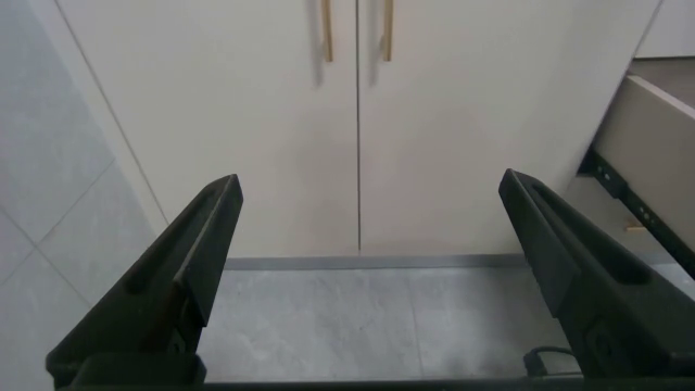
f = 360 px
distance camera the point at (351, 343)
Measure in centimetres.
about 76.6 centimetres
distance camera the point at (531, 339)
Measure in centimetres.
about 75.5 centimetres
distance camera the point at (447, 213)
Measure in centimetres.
about 72.4 centimetres
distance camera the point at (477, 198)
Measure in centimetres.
about 69.8 centimetres
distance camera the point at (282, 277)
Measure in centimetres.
about 89.7 centimetres
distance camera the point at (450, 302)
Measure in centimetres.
about 83.3 centimetres
